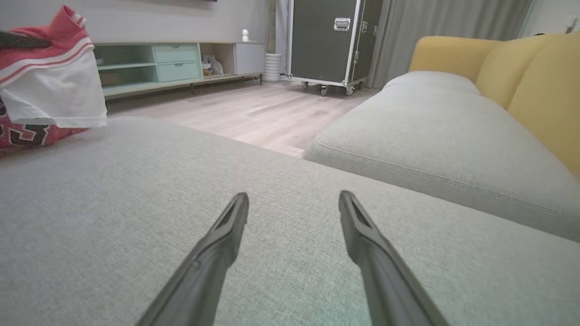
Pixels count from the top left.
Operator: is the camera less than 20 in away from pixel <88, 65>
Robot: Yes.
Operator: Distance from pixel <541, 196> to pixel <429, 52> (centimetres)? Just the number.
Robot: 239.2
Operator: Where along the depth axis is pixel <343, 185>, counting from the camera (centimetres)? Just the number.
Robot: 26.9
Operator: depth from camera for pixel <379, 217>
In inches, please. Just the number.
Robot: 8.7
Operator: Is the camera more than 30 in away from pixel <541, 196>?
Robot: No.
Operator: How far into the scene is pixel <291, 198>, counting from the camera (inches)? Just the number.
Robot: 9.4
